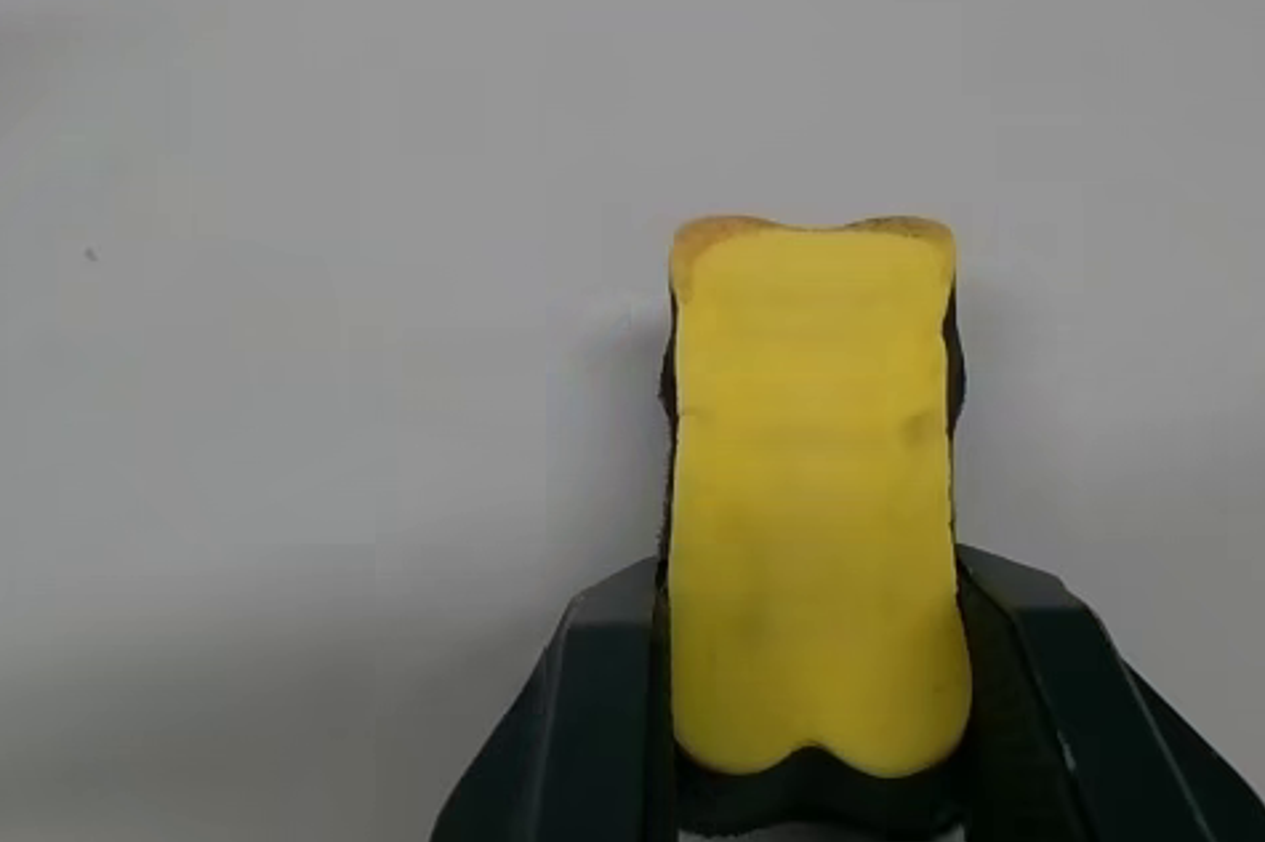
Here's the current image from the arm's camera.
the eraser at (x=816, y=518) breadth = 2.5 centimeters
